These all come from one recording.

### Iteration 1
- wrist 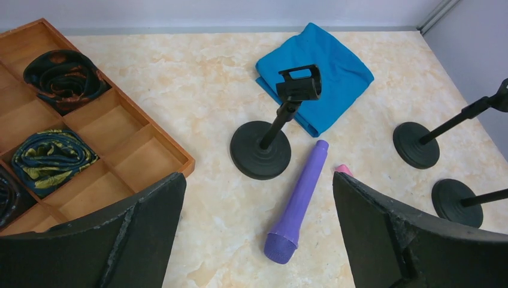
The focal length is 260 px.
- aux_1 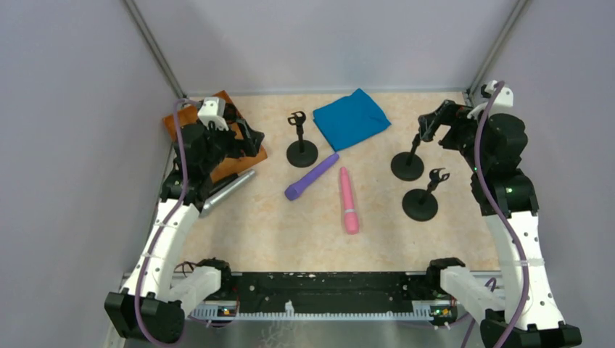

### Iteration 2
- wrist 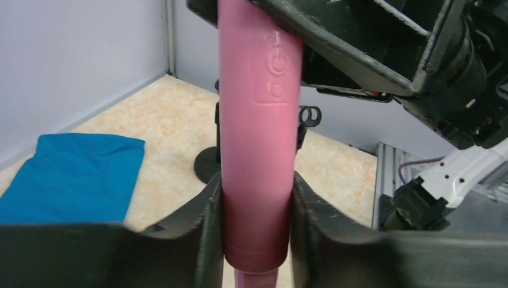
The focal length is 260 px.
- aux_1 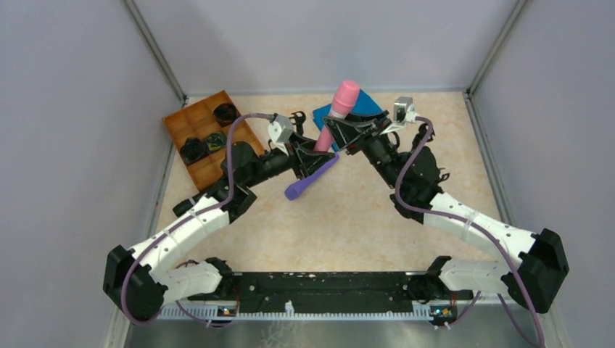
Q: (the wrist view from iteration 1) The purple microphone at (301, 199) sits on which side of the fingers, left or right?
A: right
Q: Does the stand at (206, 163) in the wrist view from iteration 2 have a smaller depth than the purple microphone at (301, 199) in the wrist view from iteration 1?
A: no
